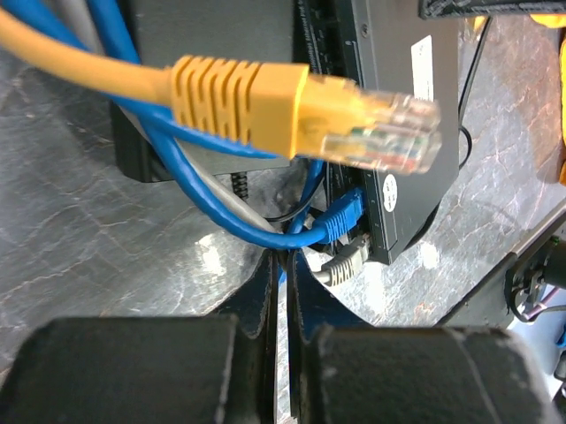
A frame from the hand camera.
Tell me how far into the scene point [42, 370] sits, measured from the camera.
3.1 cm

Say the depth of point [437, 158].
20.1 cm

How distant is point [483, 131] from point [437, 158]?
13.0 cm

